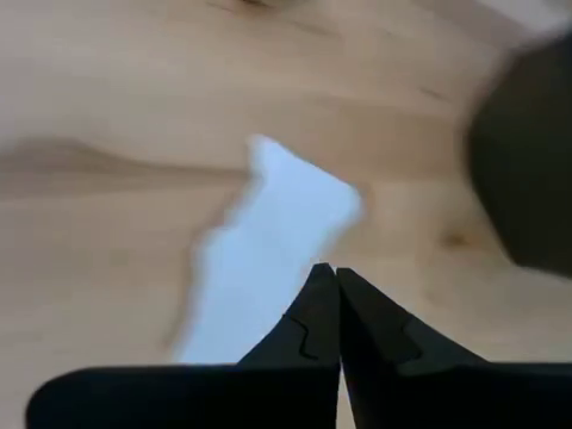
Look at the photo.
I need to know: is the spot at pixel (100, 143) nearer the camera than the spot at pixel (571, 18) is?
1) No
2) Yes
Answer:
2)
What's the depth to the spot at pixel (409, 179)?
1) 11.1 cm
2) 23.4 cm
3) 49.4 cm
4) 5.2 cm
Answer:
2)
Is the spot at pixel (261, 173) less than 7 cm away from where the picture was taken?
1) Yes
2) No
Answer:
2)
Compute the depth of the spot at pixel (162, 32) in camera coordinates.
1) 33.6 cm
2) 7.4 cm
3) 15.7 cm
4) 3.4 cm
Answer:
3)
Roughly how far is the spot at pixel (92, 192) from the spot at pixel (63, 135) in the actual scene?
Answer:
2.2 cm
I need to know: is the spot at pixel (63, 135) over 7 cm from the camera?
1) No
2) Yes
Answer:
2)
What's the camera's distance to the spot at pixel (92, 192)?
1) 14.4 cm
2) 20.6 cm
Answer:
1)
